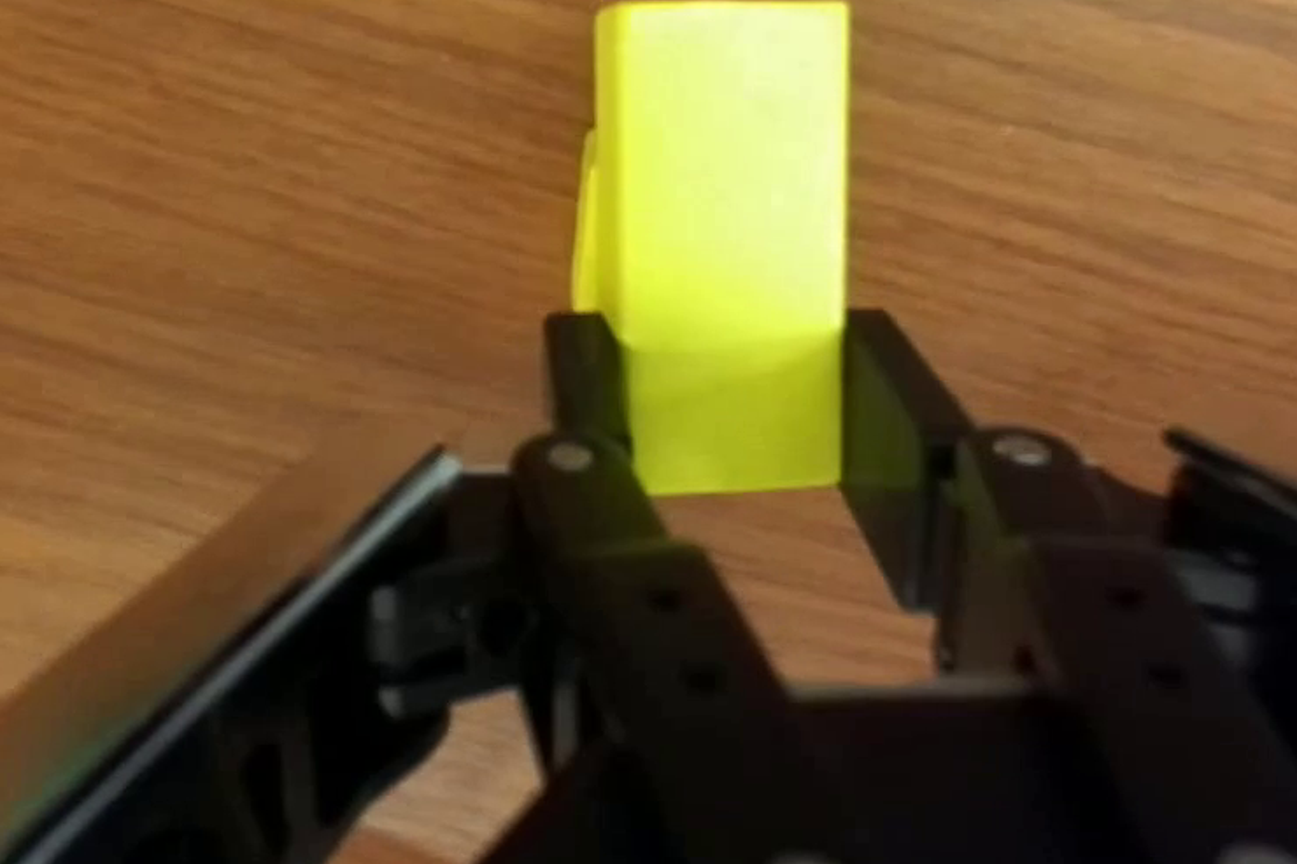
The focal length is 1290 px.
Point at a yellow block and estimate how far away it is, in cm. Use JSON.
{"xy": [708, 233], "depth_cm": 15.5}
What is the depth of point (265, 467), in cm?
21.8
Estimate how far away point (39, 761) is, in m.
0.086
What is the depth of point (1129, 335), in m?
0.202
